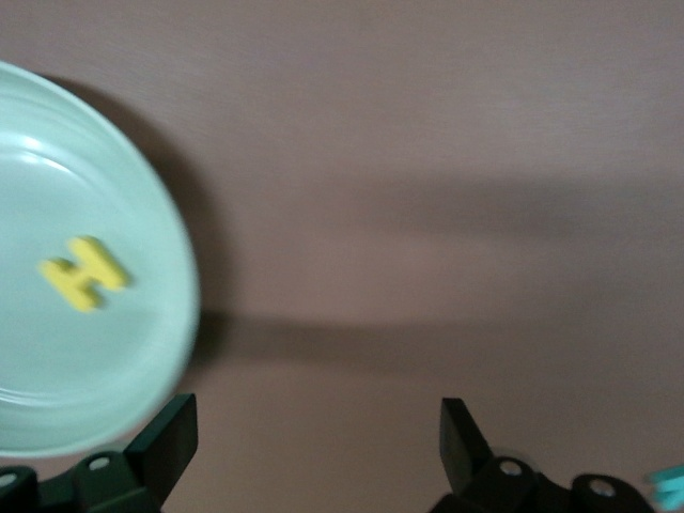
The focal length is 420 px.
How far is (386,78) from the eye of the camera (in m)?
0.201

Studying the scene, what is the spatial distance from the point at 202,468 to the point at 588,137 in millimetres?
292

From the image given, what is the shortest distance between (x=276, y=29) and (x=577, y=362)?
24.8cm

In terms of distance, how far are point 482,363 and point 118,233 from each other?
0.703 ft

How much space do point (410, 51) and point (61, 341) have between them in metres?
0.240

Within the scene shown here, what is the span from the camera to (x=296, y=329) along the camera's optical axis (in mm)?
234

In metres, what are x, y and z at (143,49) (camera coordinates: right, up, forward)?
(-0.096, 0.100, 0.194)

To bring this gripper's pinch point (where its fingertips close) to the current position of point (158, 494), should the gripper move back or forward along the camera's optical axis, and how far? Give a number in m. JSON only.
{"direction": "back", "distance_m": 0.043}

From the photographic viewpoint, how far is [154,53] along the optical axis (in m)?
0.195

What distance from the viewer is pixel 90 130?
0.192 meters

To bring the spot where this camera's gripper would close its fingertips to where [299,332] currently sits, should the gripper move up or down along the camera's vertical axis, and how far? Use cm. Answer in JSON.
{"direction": "up", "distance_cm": 2.2}

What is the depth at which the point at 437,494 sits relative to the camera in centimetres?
26.8

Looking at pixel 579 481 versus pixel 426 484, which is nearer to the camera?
pixel 579 481

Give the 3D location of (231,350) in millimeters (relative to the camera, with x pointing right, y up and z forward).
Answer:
(-65, -51, 236)

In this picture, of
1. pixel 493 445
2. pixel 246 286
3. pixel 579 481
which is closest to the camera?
pixel 579 481

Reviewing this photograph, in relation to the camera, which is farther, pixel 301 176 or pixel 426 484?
pixel 426 484

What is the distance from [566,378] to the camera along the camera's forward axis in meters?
0.249

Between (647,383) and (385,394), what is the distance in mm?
162

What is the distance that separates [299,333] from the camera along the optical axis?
235 millimetres

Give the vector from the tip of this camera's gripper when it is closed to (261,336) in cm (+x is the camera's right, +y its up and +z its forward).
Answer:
(-3.7, 2.0, 7.0)

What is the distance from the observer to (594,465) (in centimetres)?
26.7

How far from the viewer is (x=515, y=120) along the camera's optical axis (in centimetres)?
20.8

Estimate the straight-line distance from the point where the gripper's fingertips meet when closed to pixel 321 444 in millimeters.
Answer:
104

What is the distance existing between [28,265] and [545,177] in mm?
276

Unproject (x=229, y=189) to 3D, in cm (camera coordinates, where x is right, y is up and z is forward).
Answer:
(-6.0, 3.7, 21.2)

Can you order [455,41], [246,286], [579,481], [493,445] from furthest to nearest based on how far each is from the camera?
[493,445], [246,286], [455,41], [579,481]

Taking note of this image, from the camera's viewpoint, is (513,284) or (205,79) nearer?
(205,79)
